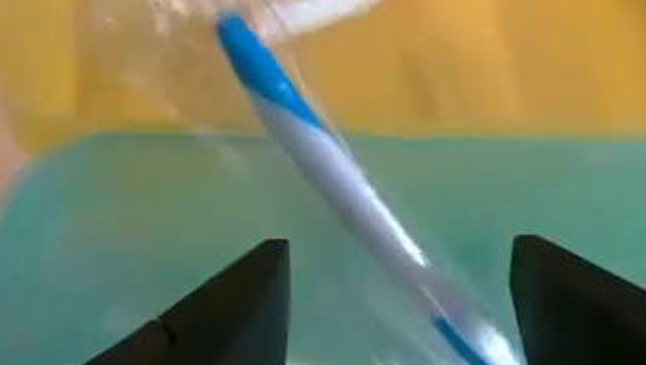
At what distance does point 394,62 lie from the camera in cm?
21.8

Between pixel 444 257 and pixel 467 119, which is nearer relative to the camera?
pixel 444 257

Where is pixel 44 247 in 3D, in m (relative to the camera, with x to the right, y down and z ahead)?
(-0.045, 0.010, 0.105)

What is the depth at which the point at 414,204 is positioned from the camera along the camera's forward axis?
146 mm

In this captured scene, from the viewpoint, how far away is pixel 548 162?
0.458ft

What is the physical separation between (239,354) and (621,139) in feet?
0.334

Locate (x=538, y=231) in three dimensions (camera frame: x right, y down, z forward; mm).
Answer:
(60, 13, 174)

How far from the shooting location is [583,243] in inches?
7.41

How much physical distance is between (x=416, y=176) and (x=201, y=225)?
0.151 feet

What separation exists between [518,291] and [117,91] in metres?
0.132

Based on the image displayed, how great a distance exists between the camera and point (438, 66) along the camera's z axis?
223 millimetres

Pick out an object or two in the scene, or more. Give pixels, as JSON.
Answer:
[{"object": "blue toothbrush", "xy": [335, 200]}]

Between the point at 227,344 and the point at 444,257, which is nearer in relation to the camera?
the point at 227,344

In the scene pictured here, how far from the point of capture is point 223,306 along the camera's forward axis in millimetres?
79

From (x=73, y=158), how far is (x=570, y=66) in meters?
0.194

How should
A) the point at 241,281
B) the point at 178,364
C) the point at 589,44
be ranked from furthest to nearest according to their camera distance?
the point at 589,44
the point at 241,281
the point at 178,364

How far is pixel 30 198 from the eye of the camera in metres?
0.103

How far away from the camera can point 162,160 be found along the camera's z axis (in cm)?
11.3
